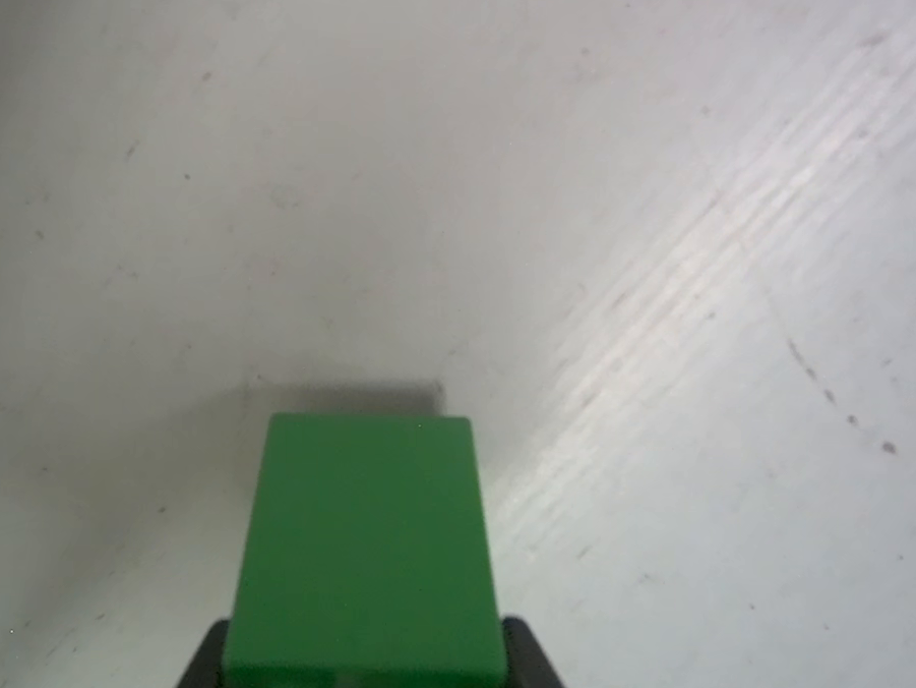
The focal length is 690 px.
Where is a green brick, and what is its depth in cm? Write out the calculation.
Pixel: (366, 646)
Endpoints: (229, 626), (500, 632)
Size in pixels = √((500 - 229)² + (632 - 626)²) = 271 px
Real size ≈ 3.1 cm
Depth = focal length · real size / size in pixels = 690 · 3.1 / 271 = 7.9 cm
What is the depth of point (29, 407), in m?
0.120
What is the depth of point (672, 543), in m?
0.118
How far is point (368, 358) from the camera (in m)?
0.113
